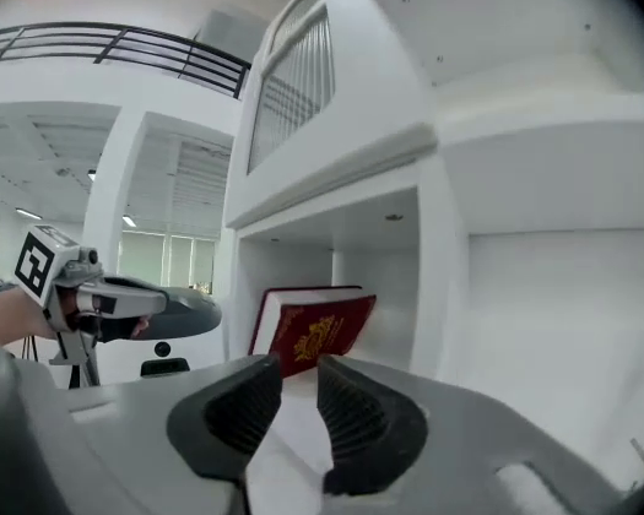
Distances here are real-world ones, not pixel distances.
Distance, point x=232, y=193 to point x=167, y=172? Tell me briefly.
Straight line: 260.9cm.
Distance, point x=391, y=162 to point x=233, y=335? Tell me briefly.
Straight line: 30.5cm.
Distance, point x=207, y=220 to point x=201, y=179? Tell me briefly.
Straight line: 189.4cm.
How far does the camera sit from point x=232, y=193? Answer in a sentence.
It's about 27.5cm away.
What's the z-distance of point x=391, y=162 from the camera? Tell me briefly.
Approximately 10.5cm.
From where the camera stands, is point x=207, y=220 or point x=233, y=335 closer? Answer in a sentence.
Point x=233, y=335 is closer.
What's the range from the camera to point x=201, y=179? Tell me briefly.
Somewhere near 223.6cm.
